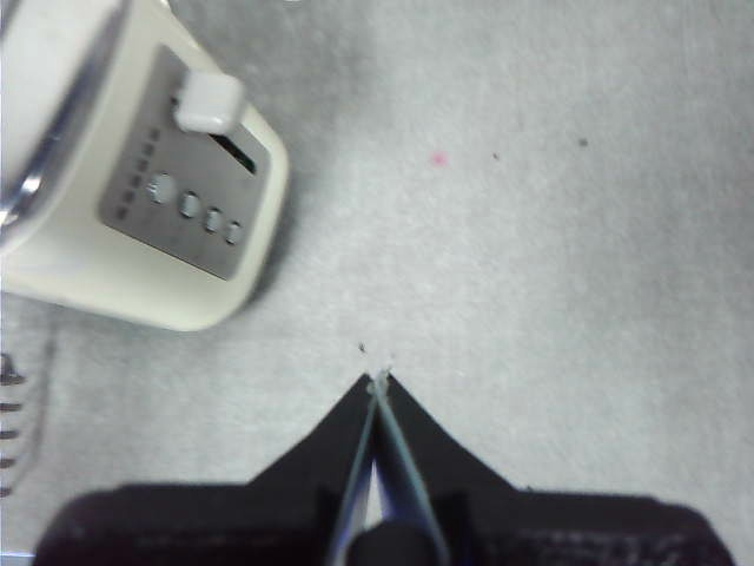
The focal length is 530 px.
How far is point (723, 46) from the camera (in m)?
0.320
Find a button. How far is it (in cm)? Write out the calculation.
Position in the image: (210, 103)
Endpoints: (206, 134), (214, 72)
Size in pixels = √((214 − 206)² + (134 − 72)²) = 63 px
Real size ≈ 2.7 cm
Distance from the camera = focal length × real size ÷ size in pixels = 530 × 2.7 ÷ 63 = 22.7 cm
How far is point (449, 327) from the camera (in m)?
0.319
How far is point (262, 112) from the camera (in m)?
0.392
